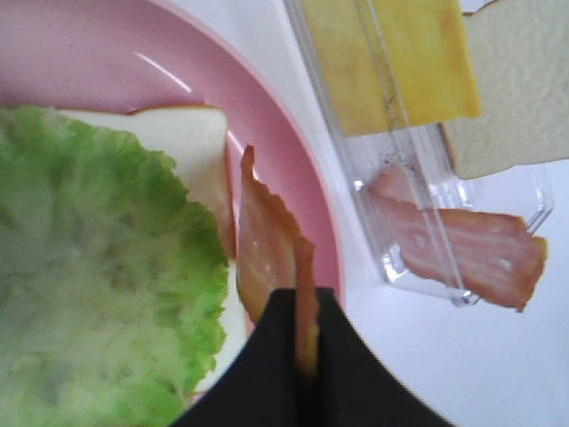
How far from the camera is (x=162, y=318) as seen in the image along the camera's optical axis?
17.1 centimetres

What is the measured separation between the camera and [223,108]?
0.20 m

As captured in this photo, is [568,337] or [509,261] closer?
[509,261]

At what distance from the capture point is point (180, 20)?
17.6 cm

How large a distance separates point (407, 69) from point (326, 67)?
0.163 feet

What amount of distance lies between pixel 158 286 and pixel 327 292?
0.07m

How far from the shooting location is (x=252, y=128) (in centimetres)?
20.6

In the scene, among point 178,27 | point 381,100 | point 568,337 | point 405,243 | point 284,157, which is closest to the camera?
point 178,27

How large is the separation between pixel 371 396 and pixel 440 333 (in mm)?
274

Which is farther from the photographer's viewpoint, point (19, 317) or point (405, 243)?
point (405, 243)

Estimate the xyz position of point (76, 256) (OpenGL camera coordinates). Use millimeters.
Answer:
(-62, -13, -154)

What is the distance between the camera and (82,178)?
155 mm

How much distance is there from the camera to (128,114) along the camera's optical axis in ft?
0.56

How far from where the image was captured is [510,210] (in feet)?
1.15

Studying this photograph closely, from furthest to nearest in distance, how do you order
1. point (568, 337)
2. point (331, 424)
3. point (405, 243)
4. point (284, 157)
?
point (568, 337) → point (405, 243) → point (284, 157) → point (331, 424)

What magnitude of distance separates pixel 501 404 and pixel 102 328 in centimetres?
32.0

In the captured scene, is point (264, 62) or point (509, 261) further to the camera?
point (264, 62)

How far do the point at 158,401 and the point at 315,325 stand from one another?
3.76 inches

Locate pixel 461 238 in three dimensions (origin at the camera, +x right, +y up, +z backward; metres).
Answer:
(0.083, -0.012, -0.237)

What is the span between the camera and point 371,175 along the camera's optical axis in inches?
10.62

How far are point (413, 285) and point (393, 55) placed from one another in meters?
0.13

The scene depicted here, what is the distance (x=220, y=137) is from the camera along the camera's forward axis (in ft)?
0.63

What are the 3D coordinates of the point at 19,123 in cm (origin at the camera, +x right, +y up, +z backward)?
(-7.3, 2.5, -14.2)
